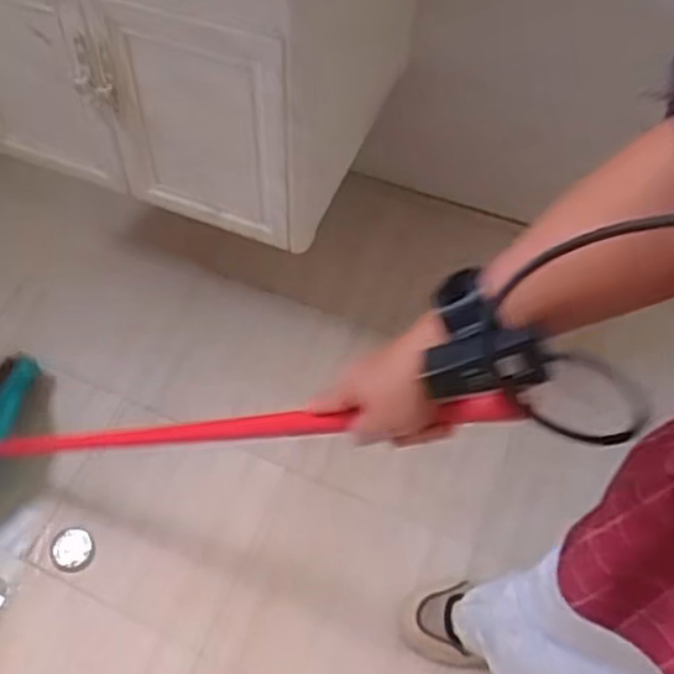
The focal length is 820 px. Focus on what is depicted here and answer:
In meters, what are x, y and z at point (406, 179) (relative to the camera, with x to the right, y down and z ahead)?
(0.123, -0.299, 1.568)

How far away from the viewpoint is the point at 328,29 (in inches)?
34.58

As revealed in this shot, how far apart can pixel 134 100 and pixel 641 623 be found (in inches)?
30.65

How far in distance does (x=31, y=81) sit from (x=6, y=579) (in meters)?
0.715

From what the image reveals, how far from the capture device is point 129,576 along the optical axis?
1.199m

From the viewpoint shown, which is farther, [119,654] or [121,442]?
[119,654]

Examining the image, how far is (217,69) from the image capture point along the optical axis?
919 millimetres

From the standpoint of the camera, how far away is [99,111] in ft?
3.381

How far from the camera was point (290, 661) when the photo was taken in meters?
1.154

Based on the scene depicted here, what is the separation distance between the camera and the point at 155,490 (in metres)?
1.243

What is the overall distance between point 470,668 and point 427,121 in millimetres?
909

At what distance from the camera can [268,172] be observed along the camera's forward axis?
104.1 centimetres

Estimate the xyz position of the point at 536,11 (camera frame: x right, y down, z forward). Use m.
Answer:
(0.338, -0.569, 1.457)

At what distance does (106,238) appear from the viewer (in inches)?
58.35

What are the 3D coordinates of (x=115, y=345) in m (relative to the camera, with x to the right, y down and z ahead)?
(-0.382, 0.014, 1.369)

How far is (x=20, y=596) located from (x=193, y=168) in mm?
666

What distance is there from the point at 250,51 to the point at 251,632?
785 mm

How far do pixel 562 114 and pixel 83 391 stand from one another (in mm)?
1023

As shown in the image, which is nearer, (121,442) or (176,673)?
(121,442)

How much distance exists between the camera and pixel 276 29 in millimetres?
839
